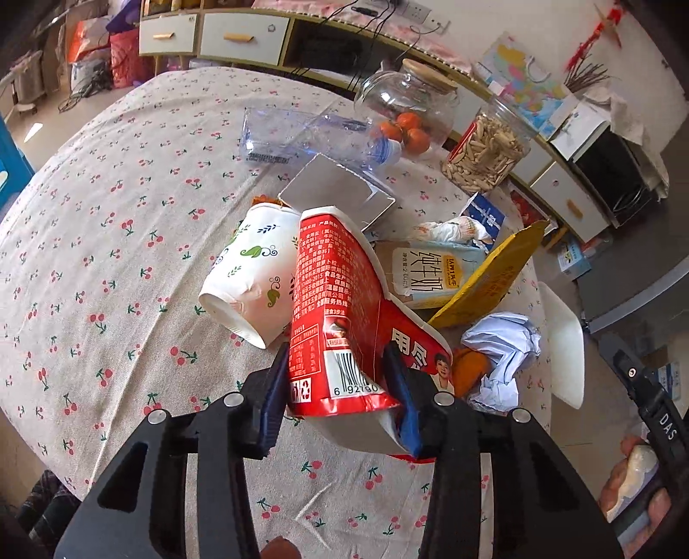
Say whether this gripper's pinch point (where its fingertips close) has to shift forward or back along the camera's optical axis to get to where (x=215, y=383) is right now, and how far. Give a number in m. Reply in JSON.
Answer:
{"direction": "forward", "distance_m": 0.022}

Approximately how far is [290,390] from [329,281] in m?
0.043

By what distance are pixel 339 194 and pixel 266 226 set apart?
0.051 m

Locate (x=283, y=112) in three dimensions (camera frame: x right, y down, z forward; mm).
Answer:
(-58, -177, 227)

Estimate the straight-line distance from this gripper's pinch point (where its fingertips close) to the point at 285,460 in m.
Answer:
0.088

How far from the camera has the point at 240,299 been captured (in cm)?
13.5

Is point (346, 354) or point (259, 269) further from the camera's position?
point (259, 269)

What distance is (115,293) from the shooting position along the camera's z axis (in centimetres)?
14.9

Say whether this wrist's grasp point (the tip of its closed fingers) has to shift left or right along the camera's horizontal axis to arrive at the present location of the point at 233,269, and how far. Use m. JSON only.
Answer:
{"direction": "left", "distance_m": 0.061}

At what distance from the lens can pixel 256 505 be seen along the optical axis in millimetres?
121

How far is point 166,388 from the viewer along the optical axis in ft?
0.451

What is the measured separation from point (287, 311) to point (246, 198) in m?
0.130

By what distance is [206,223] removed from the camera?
200 millimetres

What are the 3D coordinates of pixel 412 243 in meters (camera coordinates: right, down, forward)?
(0.055, -0.031, 0.194)

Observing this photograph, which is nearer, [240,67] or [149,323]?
[149,323]

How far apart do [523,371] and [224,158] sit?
40.6 centimetres

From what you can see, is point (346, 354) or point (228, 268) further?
point (228, 268)

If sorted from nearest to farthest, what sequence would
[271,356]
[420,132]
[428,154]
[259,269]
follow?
[259,269] < [271,356] < [420,132] < [428,154]

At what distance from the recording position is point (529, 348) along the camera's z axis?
158 millimetres

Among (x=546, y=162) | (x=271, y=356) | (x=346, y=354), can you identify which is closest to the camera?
(x=346, y=354)

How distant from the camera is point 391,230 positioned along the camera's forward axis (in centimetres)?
26.5

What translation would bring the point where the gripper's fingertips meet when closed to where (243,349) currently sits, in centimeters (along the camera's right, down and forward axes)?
(-6.5, 1.0, 4.0)

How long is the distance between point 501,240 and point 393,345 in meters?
0.318

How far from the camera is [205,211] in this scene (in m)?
0.205

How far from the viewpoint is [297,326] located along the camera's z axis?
9.8 centimetres

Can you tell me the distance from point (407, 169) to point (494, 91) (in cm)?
77.0

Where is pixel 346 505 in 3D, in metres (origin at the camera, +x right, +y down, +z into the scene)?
(0.005, 0.153, 0.136)
